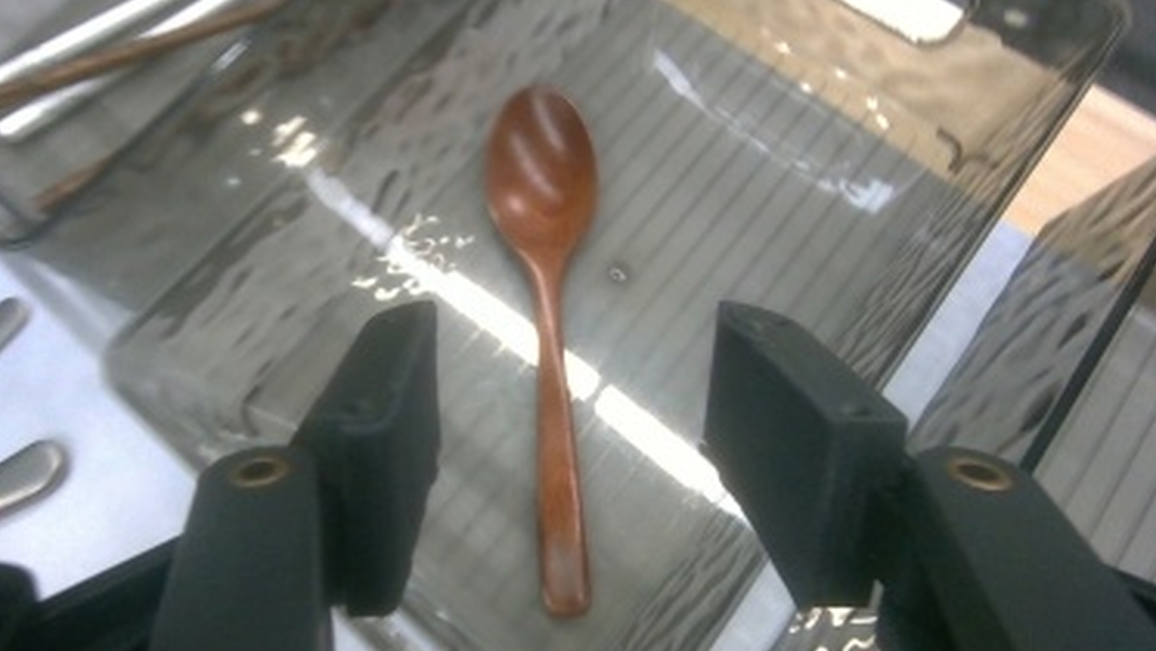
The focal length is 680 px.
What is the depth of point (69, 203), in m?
0.183
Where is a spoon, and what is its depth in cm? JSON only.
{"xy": [540, 144], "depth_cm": 24.0}
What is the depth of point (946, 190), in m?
0.256
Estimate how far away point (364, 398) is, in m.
0.076
